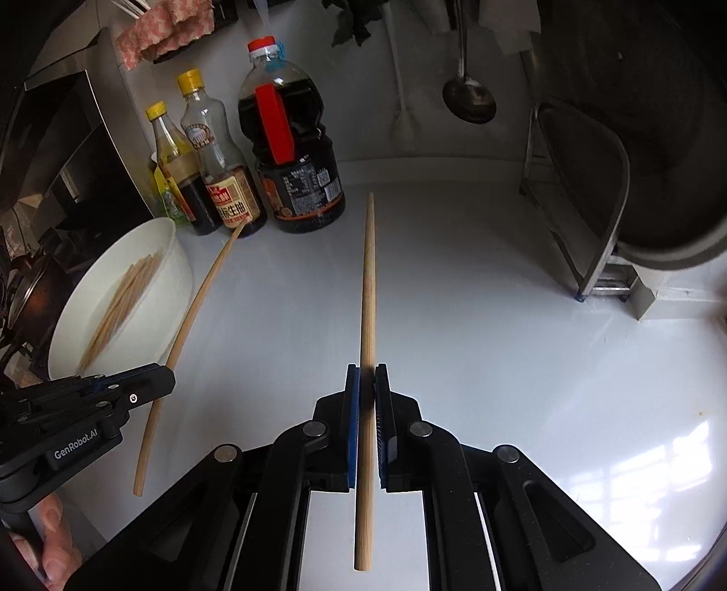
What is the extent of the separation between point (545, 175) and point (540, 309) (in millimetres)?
252

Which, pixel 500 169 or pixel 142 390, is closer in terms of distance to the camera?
pixel 142 390

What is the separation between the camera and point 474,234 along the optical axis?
30.6cm

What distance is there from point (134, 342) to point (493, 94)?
52.3 centimetres

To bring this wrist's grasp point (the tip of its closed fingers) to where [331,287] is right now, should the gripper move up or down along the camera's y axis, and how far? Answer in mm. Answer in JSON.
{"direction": "up", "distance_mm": 59}

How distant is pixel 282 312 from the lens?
275 millimetres

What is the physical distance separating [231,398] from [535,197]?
1.401 feet

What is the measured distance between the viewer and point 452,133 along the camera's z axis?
336mm

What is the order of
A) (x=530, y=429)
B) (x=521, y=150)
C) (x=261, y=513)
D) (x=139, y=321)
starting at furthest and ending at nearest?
(x=521, y=150), (x=139, y=321), (x=530, y=429), (x=261, y=513)

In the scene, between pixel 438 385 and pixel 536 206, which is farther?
pixel 536 206

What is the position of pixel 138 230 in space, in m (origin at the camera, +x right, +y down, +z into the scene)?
(-0.375, -0.131, 0.335)

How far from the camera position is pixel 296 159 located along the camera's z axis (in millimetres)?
275

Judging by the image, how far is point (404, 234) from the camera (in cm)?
32.2

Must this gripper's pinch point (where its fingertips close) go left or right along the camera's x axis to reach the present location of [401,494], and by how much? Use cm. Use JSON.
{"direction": "right", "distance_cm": 2.4}

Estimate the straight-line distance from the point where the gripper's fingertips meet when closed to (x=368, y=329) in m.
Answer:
0.029

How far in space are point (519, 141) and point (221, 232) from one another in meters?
0.491

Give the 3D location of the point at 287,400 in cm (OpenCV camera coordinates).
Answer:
(-6.4, 7.5, 21.6)

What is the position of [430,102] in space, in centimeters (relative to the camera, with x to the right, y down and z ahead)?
(9.1, -28.9, 30.3)

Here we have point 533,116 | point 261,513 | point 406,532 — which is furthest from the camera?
point 533,116

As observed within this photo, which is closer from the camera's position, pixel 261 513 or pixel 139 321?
pixel 261 513

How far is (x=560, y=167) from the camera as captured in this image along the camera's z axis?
0.782ft

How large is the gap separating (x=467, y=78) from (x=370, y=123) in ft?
0.526

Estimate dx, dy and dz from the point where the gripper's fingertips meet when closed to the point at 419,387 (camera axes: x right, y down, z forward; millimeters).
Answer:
(41, 24, 79)

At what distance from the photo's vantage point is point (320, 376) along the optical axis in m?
0.227

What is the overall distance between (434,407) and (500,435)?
0.056 m

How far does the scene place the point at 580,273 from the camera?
221 mm

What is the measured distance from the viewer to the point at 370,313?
0.493ft
